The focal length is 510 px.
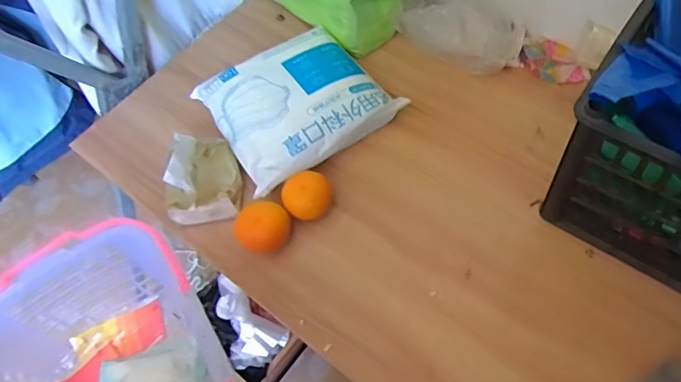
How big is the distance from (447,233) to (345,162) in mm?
181

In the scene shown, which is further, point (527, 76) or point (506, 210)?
point (527, 76)

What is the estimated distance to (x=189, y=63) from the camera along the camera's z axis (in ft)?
3.08

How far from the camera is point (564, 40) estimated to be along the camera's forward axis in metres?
0.84

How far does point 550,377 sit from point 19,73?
1032 millimetres

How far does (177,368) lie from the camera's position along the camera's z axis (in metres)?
0.52

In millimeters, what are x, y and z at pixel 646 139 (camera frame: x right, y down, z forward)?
(299, -50, 472)

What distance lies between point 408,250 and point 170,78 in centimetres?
54.5

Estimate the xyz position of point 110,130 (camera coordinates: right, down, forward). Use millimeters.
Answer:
(-380, -103, 888)

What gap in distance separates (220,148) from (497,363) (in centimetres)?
48.0

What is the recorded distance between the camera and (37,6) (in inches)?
32.28

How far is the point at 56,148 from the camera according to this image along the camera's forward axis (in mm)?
1194

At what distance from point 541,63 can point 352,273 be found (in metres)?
0.45

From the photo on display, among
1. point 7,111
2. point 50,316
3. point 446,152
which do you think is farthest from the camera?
point 7,111

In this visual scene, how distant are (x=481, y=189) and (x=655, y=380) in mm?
303

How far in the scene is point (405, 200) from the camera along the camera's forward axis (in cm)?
71.1

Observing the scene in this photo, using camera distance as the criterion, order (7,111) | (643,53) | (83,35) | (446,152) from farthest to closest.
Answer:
1. (7,111)
2. (83,35)
3. (446,152)
4. (643,53)

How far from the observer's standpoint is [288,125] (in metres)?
0.74

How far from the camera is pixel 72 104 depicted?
1.14 m

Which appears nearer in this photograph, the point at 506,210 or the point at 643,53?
the point at 643,53

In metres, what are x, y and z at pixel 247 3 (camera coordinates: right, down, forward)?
(-0.170, -0.352, 0.959)

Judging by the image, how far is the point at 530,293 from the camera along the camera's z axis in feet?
2.07

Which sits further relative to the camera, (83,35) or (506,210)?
(83,35)
